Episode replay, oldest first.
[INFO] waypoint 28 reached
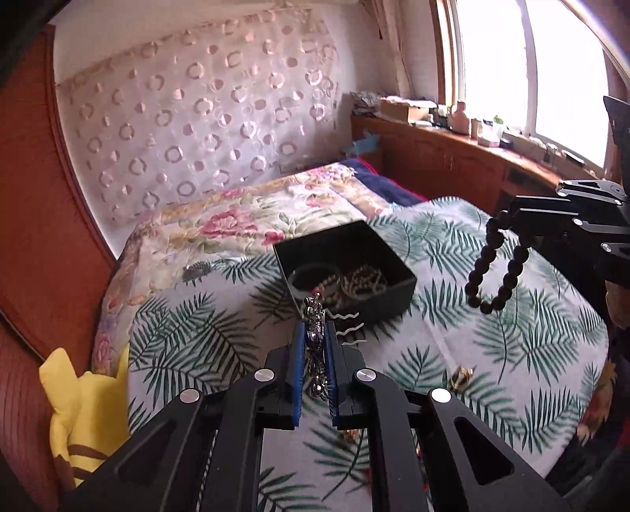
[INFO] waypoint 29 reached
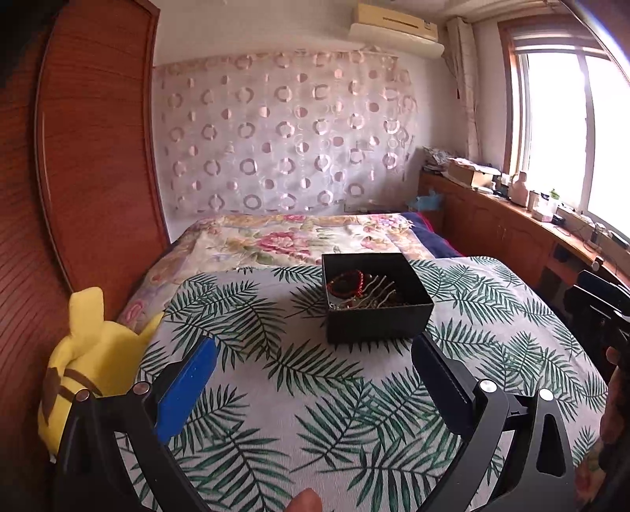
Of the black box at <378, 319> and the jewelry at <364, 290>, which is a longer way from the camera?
the jewelry
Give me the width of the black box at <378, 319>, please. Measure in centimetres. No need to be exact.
about 14 cm
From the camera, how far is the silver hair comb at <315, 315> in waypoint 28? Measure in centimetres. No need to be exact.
about 13 cm
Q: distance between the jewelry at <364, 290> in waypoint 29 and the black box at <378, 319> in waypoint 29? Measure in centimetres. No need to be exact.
about 7 cm
